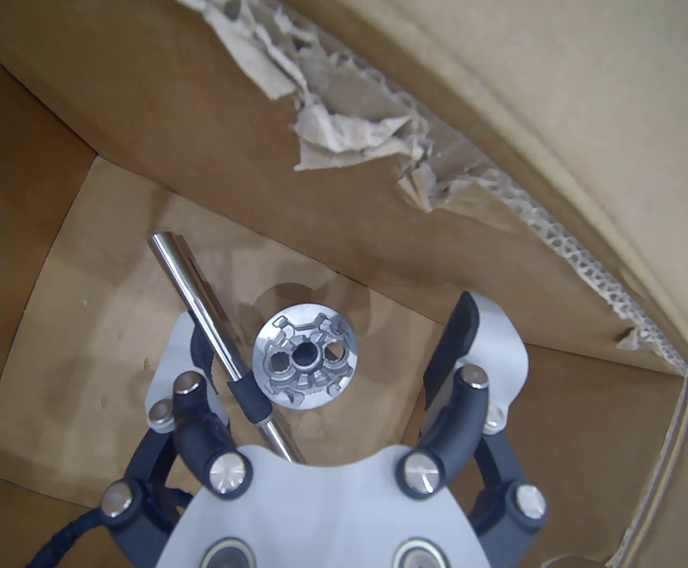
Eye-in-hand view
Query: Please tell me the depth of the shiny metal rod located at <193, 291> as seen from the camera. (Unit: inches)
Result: The depth is 6.2 in.
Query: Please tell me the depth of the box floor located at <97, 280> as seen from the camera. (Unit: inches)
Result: The depth is 6.2 in.
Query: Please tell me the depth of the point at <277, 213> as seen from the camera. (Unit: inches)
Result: The depth is 5.0 in.
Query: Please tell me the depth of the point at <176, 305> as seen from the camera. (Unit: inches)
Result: The depth is 6.7 in.
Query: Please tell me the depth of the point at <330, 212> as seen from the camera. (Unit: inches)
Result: The depth is 4.0 in.
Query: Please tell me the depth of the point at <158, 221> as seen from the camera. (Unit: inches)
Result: The depth is 6.5 in.
